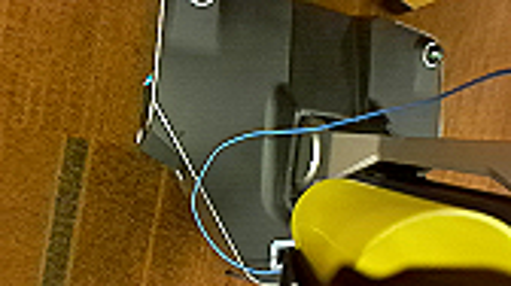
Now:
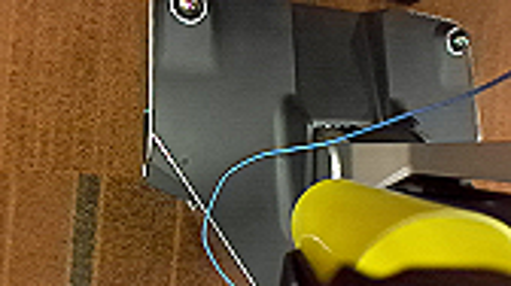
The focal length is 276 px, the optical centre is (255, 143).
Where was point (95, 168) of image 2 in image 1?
[84, 132]
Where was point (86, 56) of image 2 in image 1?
[85, 20]
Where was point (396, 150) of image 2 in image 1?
[369, 140]
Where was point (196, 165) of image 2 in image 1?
[191, 138]
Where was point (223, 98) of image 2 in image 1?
[222, 79]
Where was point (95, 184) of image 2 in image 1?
[83, 147]
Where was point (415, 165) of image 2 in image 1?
[382, 154]
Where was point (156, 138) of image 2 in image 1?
[157, 107]
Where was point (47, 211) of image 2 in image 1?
[32, 168]
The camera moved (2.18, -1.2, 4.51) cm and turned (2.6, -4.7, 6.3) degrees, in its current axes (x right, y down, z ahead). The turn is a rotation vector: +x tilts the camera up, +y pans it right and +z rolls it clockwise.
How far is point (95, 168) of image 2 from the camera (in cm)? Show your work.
In image 1: (84, 132)
Lens distortion: small
With the camera's turn undone = (84, 132) rotated by (-2.6, 4.7, -6.3) degrees = (114, 162)
Parallax in x = 114 - 95 = 19 px
Pixels from centre = 114 - 255 = -141 px
Depth = (focal length * move right - pixels from centre * move ahead) / parallax = (276 * 2.18 - (-141) * 4.51) / 19 = (601.68 - (-635.91)) / 19 = 1237.59 / 19 = 65.1 cm
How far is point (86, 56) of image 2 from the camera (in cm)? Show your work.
In image 1: (85, 20)
Lens distortion: small
With the camera's turn undone = (85, 20) rotated by (-2.6, 4.7, -6.3) degrees = (106, 57)
Parallax in x = 106 - 86 = 20 px
Pixels from centre = 106 - 255 = -149 px
Depth = (focal length * move right - pixels from centre * move ahead) / parallax = (276 * 2.18 - (-149) * 4.51) / 20 = (601.68 - (-671.99)) / 20 = 1273.67 / 20 = 63.7 cm
